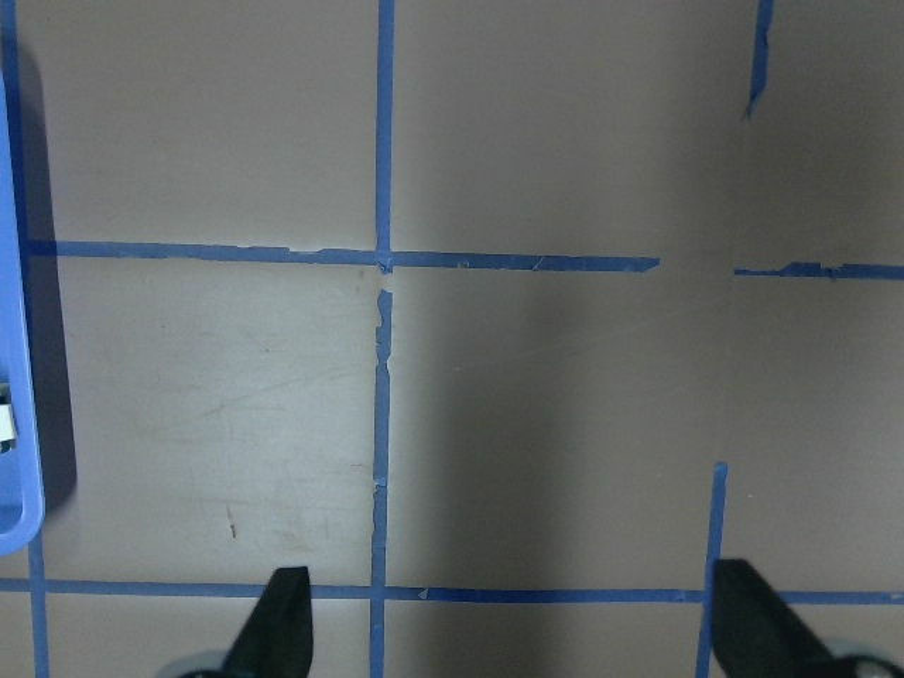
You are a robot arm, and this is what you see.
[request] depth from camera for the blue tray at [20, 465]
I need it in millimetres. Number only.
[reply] 419
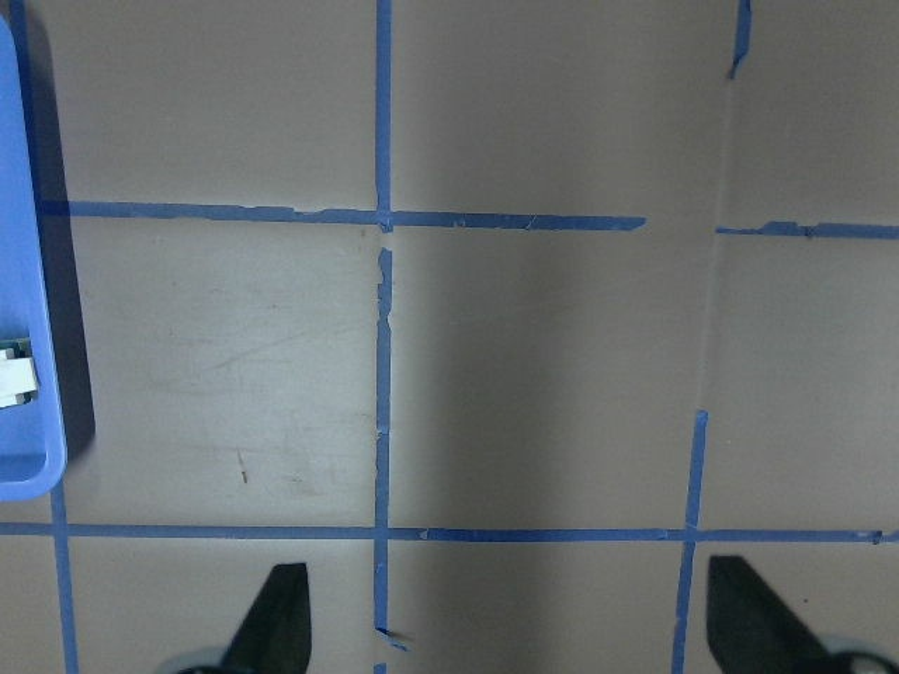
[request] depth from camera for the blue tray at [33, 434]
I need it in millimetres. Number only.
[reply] 470
